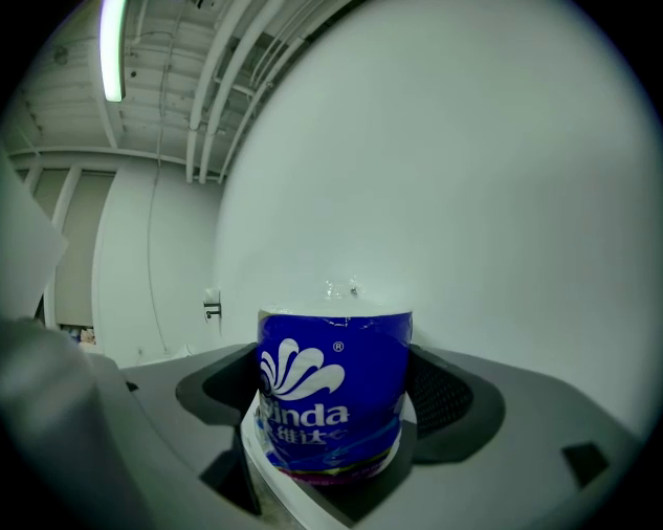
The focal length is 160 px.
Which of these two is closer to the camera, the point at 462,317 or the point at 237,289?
the point at 462,317

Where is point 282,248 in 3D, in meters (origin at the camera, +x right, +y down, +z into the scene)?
(-0.088, -0.029, 0.277)

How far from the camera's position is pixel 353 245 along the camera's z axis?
0.523 ft

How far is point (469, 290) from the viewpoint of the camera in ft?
0.273

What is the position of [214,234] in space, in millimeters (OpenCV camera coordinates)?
(-1502, -402, 1743)

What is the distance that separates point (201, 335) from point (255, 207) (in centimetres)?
195.7

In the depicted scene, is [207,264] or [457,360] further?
[207,264]

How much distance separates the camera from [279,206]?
0.309 metres

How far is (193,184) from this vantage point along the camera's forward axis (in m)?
1.541

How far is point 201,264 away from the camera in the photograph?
5.271ft

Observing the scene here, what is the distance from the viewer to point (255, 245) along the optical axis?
40.2 centimetres

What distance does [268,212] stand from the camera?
1.151 ft

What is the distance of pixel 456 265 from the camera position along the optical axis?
9.1 centimetres

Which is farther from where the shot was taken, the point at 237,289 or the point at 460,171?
the point at 237,289

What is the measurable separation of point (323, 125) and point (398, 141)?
7.07 inches

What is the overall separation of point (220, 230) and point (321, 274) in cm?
143.4

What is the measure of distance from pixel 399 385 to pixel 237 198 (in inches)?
38.68

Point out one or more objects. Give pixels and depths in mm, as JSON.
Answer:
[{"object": "blue printed wrapper", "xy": [334, 391], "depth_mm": 56}]
